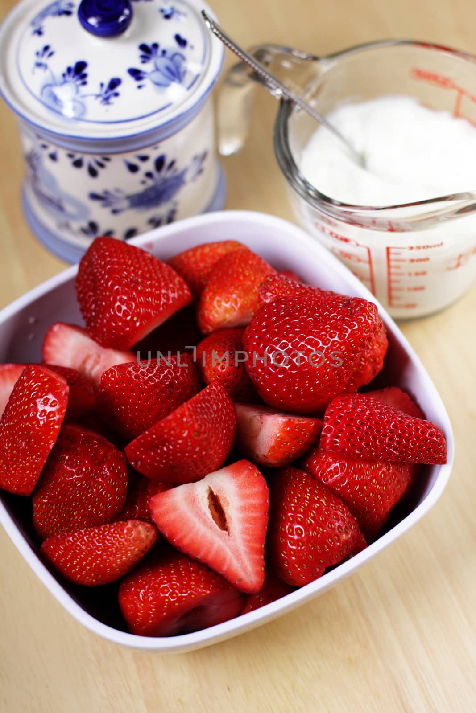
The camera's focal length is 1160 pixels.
(1) What width must the gripper clear to close on the strawberry at <307, 349>? (Unit: mm) Digits only.
Solution: 41
(2) Kindly provide the distance between the measuring cup handle at <246, 85> and the metal spoon at <279, 85>. (Unit: mm) Digits only.
Solution: 31
(3) How much is the width of the cut strawberry with white flesh at <220, 522>? (Unit: mm) Digits only.
Solution: 38
(4) Give me the depth of the metal spoon. (Unit: mm) Digits only.
Solution: 488
(5) Is the measuring cup handle at <246, 85>'s width under 10 mm? Reply YES or NO.
Solution: NO
(6) Work out how far the cut strawberry with white flesh at <220, 522> is from the camera's viewpoint. (Unit: mm) Digits only.
Solution: 417
